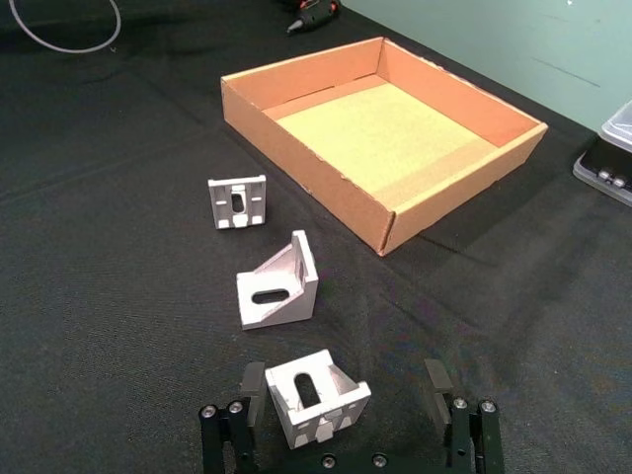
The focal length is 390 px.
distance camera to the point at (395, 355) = 8.6 inches.
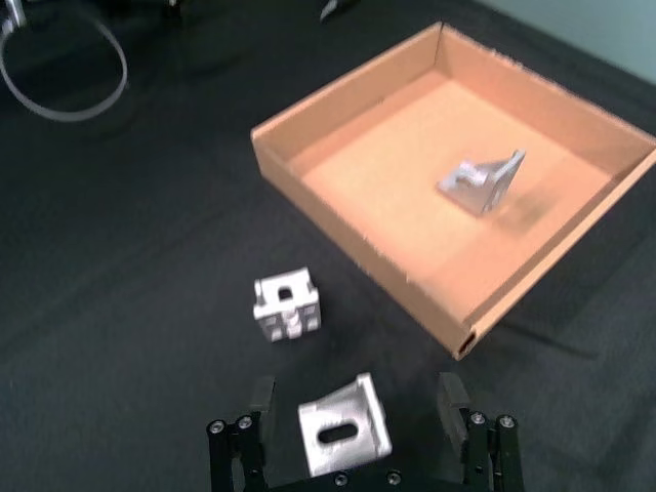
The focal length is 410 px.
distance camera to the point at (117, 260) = 11.0 inches.
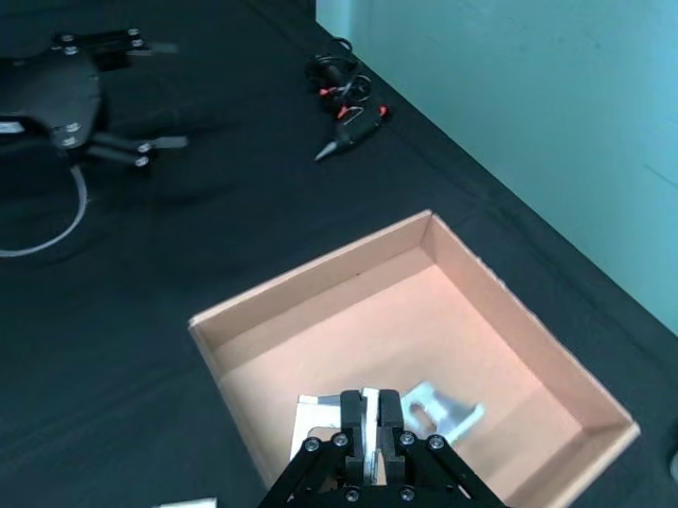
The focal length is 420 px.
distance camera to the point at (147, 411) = 10.4 inches.
